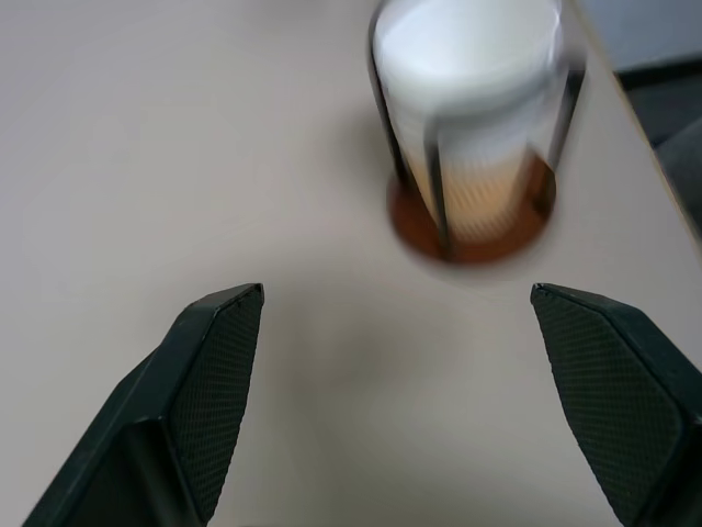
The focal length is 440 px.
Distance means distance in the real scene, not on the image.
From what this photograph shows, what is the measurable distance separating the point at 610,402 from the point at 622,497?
0.01m

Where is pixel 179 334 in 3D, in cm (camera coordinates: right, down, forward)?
(-2.9, 1.2, 7.2)

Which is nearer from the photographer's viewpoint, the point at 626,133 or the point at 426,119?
the point at 426,119

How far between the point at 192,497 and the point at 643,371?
0.232 ft

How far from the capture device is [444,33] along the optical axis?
0.17 meters

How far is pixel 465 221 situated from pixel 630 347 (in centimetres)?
18.3

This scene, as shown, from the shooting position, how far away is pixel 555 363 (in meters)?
0.09

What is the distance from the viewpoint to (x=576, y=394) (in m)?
0.08

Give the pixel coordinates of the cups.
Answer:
(465, 65)

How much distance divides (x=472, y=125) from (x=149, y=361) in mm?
155

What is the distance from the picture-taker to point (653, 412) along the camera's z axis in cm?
6.2

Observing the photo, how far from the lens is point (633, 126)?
0.27m

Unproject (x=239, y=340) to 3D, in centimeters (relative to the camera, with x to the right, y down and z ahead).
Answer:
(-2.2, 1.5, 8.5)

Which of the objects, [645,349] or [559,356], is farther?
[559,356]

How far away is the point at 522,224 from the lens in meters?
0.26

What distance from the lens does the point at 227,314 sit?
77 millimetres

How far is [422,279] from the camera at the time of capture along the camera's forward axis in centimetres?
26.1

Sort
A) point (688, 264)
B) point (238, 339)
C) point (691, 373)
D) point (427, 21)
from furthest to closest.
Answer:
point (688, 264), point (427, 21), point (238, 339), point (691, 373)
